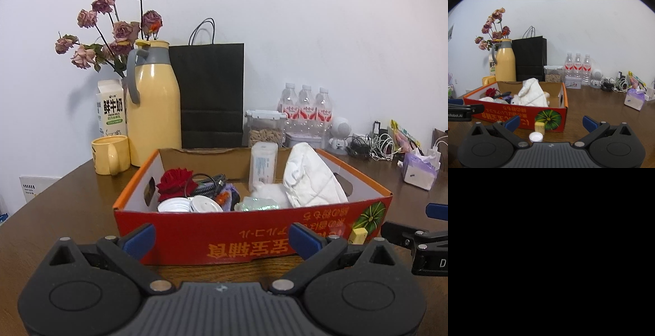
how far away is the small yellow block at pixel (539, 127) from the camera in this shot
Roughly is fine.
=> 20 centimetres
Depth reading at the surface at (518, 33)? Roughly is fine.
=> 64 centimetres
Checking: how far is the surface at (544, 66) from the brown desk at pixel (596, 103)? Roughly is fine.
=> 38 centimetres
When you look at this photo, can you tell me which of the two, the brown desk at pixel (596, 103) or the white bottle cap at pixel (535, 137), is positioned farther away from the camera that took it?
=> the brown desk
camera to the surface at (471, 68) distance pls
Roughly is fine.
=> 85 centimetres
